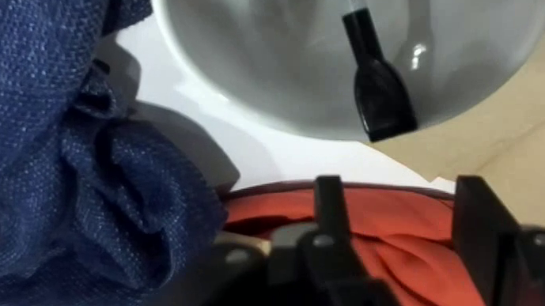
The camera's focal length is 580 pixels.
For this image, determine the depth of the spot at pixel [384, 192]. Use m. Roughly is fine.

Approximately 0.39 meters.

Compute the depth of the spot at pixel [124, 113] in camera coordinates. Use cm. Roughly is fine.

Looks like 32 centimeters.

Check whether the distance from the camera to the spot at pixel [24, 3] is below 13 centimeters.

no

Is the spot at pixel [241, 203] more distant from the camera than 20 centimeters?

yes

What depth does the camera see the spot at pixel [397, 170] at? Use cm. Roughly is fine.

Close to 38 centimeters.

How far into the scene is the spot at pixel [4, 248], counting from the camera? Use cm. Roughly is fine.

36 centimeters from the camera.

